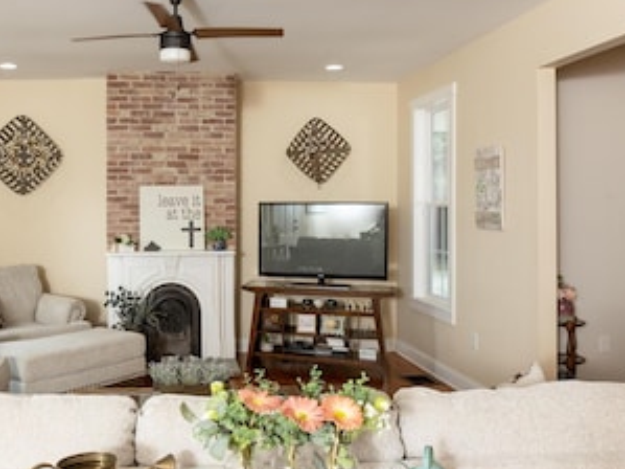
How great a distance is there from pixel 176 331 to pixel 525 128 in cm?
312

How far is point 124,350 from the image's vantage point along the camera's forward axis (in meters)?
4.95

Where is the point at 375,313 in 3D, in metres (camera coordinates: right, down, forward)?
(0.44, 0.60, 5.44)

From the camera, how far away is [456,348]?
5.45 meters

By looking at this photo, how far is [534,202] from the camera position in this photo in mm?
4322

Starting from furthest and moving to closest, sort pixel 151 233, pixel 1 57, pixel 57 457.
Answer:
pixel 151 233 > pixel 1 57 > pixel 57 457

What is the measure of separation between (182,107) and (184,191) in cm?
72

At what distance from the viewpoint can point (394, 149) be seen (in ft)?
21.6

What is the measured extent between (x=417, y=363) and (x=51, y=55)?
13.1ft

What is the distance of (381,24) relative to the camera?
4.41 metres

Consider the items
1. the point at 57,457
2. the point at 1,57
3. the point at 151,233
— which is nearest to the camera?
the point at 57,457

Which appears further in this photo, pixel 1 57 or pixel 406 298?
pixel 406 298

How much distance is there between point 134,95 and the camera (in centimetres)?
561

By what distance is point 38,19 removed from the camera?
12.7 feet

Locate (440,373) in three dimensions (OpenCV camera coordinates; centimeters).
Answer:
(96, 110, 576)

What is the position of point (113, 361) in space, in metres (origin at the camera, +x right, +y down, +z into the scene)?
(-1.46, 0.93, 4.85)

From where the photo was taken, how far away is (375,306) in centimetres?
549

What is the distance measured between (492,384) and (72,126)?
156 inches

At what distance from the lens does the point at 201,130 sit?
19.0 ft

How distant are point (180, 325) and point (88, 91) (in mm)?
2240

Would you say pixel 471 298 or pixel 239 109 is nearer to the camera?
pixel 471 298

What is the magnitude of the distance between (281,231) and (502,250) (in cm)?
192
